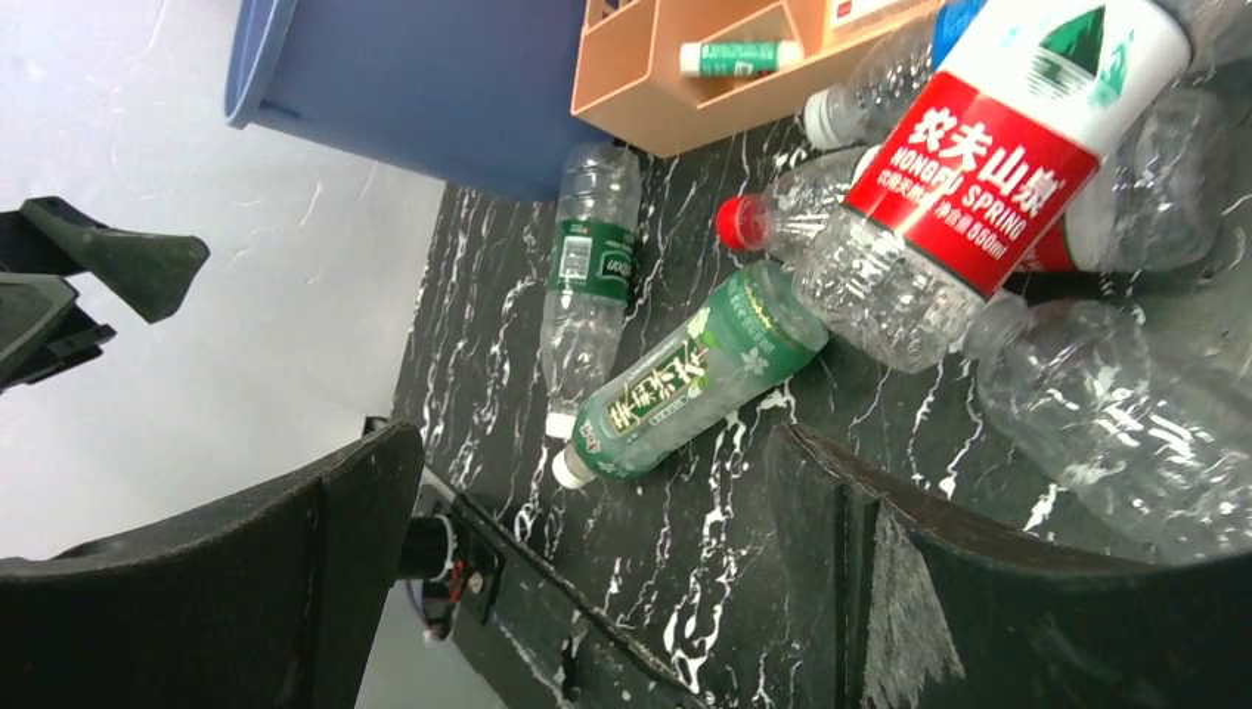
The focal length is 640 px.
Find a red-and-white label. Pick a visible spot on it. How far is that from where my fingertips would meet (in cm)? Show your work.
Where the fingertips would meet: at (591, 435), depth ≈ 14.9 cm
Red-and-white label: at (972, 180), depth ≈ 19.7 cm
Ahead = object depth - fingertip depth = 19.7 - 14.9 = 4.8 cm
Right of the fingertips ≈ 11.5 cm
Down from the fingertips ≈ -7.3 cm
Distance = √(ahead² + right² + down²) = √(4.8² + 11.5² + (-7.3)²) = 14.4 cm
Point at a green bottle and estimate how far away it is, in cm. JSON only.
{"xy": [749, 338], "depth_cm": 33.5}
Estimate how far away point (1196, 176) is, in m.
0.22
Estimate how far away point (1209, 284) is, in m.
0.24
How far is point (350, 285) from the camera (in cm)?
84.9
